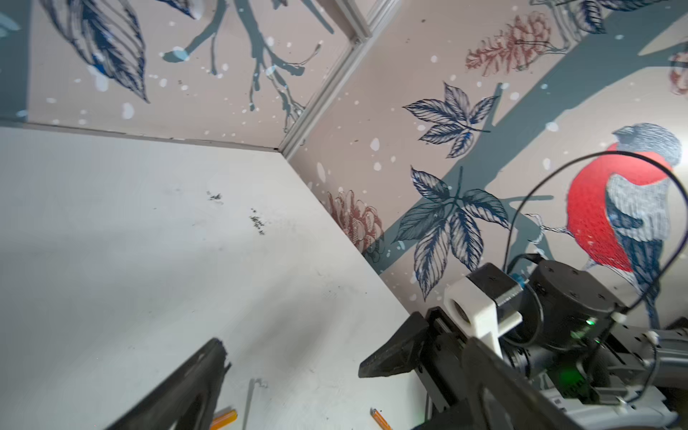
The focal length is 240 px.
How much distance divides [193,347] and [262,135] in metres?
0.58

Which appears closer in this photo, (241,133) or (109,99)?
(109,99)

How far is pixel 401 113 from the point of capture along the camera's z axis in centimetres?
67.9

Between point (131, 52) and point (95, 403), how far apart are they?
1.431 ft

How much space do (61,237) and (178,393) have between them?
0.34 meters

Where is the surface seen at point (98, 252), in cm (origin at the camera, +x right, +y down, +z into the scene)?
(-28.8, 4.7, 28.4)

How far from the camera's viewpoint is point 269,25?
0.50 metres

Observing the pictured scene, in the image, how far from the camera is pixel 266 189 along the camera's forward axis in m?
0.61

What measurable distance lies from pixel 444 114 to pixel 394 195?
0.24 metres

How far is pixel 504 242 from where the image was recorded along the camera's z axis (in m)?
0.62

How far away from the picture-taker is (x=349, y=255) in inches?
26.69

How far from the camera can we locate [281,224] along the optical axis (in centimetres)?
55.8

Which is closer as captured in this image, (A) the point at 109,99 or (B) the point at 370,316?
(A) the point at 109,99

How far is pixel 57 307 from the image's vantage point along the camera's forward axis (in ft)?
0.76

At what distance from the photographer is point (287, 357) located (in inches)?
14.19

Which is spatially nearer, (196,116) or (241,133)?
(196,116)

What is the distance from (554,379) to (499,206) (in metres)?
0.43

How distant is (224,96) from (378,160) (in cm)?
42.9

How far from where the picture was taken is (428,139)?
0.66m

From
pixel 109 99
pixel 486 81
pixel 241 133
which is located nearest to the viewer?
pixel 109 99

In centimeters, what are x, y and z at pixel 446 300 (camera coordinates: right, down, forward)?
(8.5, 6.9, 19.6)

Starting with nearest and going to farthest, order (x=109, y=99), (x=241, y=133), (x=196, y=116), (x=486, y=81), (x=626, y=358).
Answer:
(x=626, y=358), (x=109, y=99), (x=196, y=116), (x=486, y=81), (x=241, y=133)

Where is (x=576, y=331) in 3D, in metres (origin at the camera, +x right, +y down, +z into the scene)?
(0.203, 0.099, 0.210)
